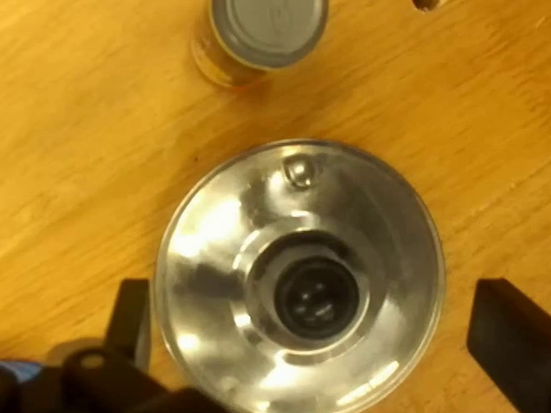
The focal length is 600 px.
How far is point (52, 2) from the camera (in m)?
0.189
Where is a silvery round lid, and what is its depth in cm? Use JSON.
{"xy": [298, 289], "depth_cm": 17.7}
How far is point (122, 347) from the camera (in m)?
0.123
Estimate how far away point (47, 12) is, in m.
0.190
